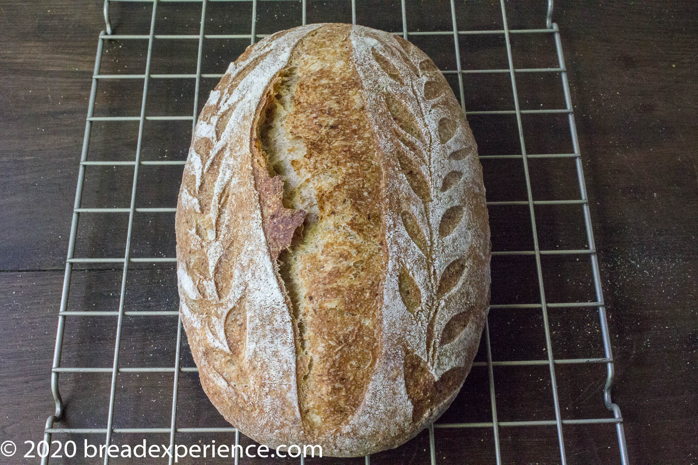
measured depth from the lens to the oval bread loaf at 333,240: 0.32m.
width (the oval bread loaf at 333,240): 0.16m.
